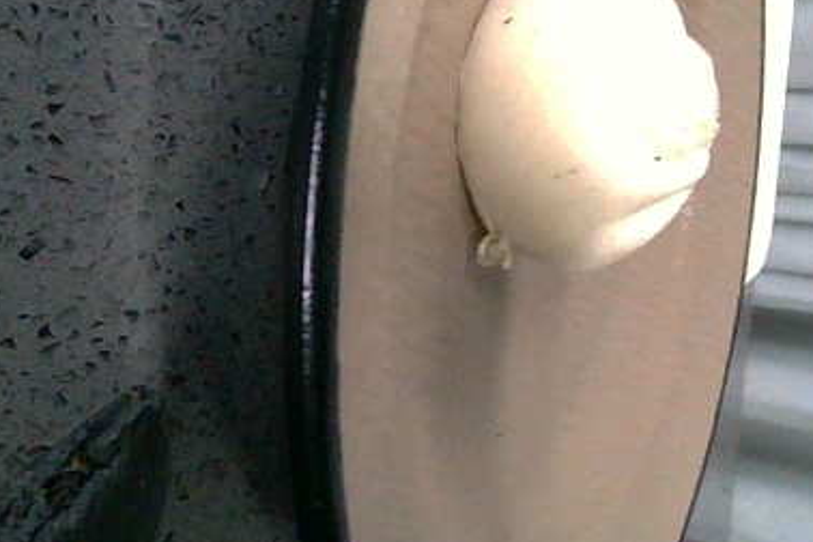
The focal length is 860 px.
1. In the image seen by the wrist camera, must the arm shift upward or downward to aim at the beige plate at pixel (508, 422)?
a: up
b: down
b
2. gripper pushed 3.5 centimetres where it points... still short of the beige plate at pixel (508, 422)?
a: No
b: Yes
b
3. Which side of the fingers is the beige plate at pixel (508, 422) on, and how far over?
0.9 centimetres to the right.
